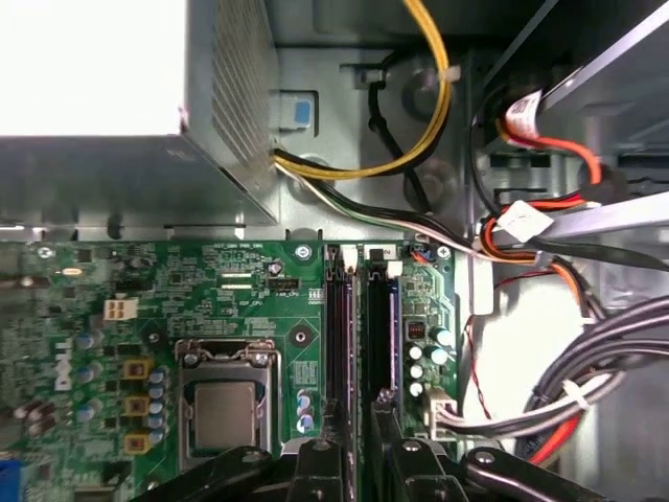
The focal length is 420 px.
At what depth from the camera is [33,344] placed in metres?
0.211

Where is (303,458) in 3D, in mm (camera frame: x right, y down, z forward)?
(-7, 50, 102)

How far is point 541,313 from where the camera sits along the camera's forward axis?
0.232 metres

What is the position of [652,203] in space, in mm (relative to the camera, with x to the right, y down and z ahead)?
(77, -13, 99)

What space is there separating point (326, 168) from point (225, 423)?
0.134 m

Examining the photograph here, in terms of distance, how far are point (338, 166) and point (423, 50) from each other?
81 mm

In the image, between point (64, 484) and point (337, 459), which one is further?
point (64, 484)

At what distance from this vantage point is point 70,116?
73mm

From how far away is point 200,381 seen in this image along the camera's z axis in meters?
0.207

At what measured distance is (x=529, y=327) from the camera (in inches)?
9.11

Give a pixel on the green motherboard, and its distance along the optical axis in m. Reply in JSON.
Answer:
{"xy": [158, 303], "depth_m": 0.213}

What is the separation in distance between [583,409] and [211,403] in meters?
0.166

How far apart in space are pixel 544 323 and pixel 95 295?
0.796 ft

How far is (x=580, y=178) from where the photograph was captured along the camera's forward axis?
0.152m

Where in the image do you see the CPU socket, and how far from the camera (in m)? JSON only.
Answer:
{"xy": [225, 409], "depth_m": 0.206}

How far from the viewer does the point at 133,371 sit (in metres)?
0.206

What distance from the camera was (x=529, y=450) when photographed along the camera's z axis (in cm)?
16.7

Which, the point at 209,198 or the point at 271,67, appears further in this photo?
the point at 271,67

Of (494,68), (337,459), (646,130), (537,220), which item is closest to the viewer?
(337,459)
